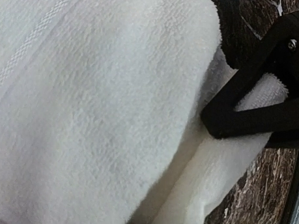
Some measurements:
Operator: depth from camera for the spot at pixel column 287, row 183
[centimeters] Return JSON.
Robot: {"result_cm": 22.1}
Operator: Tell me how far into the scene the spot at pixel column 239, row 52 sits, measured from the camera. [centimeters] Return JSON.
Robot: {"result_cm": 14.9}
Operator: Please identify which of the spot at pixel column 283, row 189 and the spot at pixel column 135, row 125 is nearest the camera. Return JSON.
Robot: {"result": "spot at pixel column 135, row 125"}
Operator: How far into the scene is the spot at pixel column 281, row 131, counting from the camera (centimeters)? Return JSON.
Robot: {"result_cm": 10.4}
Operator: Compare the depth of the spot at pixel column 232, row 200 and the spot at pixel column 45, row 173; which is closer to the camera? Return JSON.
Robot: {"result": "spot at pixel column 45, row 173"}
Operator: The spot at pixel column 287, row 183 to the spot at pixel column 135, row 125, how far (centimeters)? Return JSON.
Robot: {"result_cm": 23.2}
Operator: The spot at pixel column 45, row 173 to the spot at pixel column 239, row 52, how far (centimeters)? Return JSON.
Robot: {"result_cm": 14.4}
